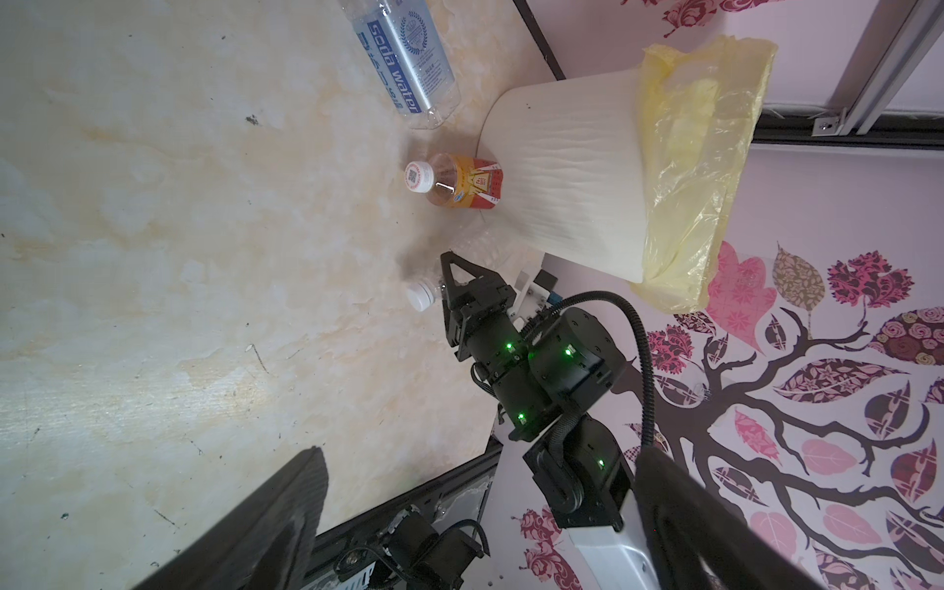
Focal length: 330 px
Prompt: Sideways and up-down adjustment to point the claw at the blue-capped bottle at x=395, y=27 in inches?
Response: left: 2.5 inches, up: 5.5 inches

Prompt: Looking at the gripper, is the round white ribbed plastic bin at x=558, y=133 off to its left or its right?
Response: right

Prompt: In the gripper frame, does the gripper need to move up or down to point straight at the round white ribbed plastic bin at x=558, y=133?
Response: up

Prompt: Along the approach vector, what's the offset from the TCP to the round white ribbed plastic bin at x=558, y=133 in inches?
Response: around 13.9 inches

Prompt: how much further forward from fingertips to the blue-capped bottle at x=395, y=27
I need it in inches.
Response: around 10.6 inches

